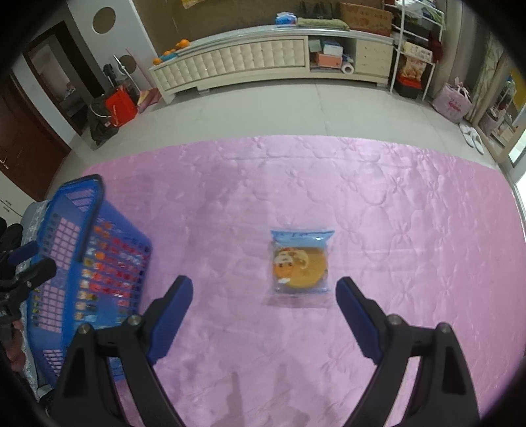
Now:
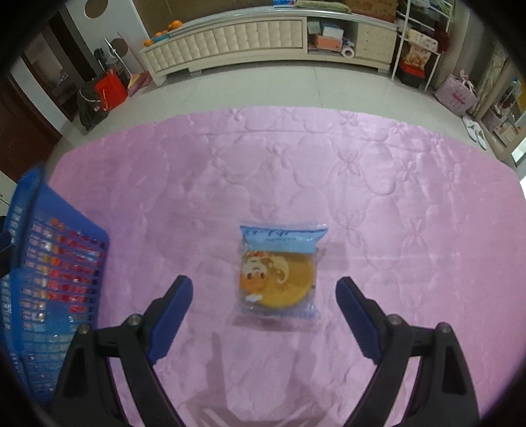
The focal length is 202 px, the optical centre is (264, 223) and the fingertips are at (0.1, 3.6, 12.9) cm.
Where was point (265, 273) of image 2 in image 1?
[292, 262]
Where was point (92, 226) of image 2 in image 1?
[139, 233]
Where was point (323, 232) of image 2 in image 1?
[331, 233]
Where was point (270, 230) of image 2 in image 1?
[293, 233]
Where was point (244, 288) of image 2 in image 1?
[277, 274]
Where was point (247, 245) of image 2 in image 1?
[277, 244]
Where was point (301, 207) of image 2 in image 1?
[314, 216]
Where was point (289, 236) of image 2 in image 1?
[307, 236]
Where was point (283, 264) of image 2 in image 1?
[304, 255]
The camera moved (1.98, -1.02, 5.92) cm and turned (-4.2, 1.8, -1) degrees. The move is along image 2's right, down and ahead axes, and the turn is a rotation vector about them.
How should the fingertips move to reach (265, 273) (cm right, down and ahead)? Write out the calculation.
Same point in image 1: (292, 262)
Lens distortion: small
Corrected for the turn = (292, 262) rotated by (4.2, -1.8, 1) degrees = (285, 247)
Disparity in y = 247 - 273 = -26 px
Pixels from centre = 247 - 223 = 24 px
Depth = (focal length * move down - pixels from centre * move ahead) / disparity = (202 * (-1.02) - 24 * 5.92) / (-26) = (-206.04 - 142.08) / (-26) = -348.12 / (-26) = 13.4 cm
Right of the camera = (x - centre x) * depth / focal length = (265 - 264) * 13.4 / 202 = 0.1 cm
Down from the camera = (y - centre y) * depth / focal length = (273 - 223) * 13.4 / 202 = 3.3 cm
From the fingertips = (right, down, depth) - fingertips = (0.1, 3.3, 13.4) - (0.1, 3.6, 12.9) = (0.0, -0.3, 0.5) cm
Between the fingers? maybe
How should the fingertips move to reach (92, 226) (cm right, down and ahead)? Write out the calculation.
Same point in image 1: (139, 233)
Lens distortion: too large to triangulate
Estimated depth ~ 16.1 cm
Right of the camera ~ -18.8 cm
Down from the camera ~ 0.3 cm
From the fingertips = (right, down, depth) - fingertips = (-18.8, 0.3, 16.1) - (0.1, 3.6, 12.9) = (-18.9, -3.3, 3.2) cm
Between the fingers? no
